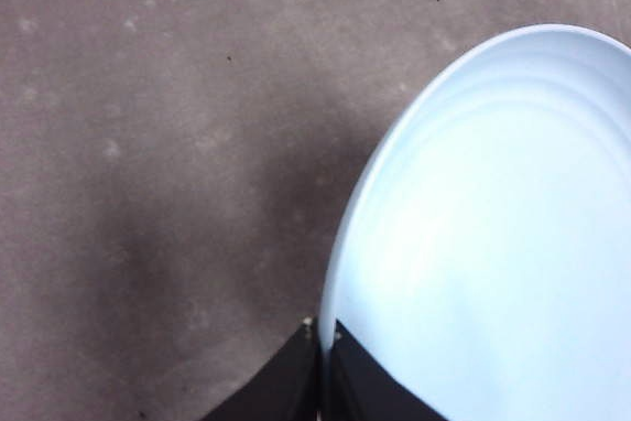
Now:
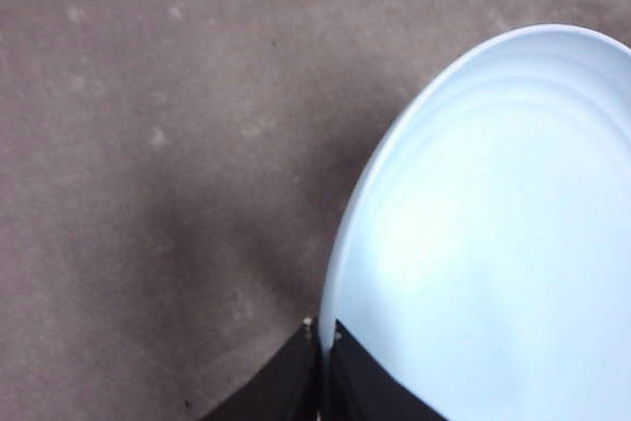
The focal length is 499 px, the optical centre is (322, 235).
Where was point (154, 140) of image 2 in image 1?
[108, 152]
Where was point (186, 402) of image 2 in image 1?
[141, 413]
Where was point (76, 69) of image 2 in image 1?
[27, 80]
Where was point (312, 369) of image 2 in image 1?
on the gripper
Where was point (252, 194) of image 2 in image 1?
[208, 205]
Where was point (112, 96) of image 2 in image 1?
[65, 107]
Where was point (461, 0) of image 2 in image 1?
[409, 20]
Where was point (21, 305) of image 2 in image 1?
out of view
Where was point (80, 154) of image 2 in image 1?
[32, 166]
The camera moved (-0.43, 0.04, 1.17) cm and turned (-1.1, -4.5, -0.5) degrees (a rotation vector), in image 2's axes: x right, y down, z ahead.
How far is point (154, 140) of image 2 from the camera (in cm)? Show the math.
Same point in image 1: (108, 152)
Lens distortion: small
Corrected for the turn = (108, 152) rotated by (1.1, 4.5, 0.5) degrees = (153, 143)
Disparity in y = 143 - 140 = 3 px, too small to triangulate
Depth ≈ 39.0 cm
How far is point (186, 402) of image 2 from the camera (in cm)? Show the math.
Same point in image 1: (141, 413)
Lens distortion: small
Corrected for the turn = (141, 413) rotated by (1.1, 4.5, 0.5) degrees = (184, 397)
Disparity in y = 397 - 402 = -5 px, too small to triangulate
Depth ≈ 32.0 cm
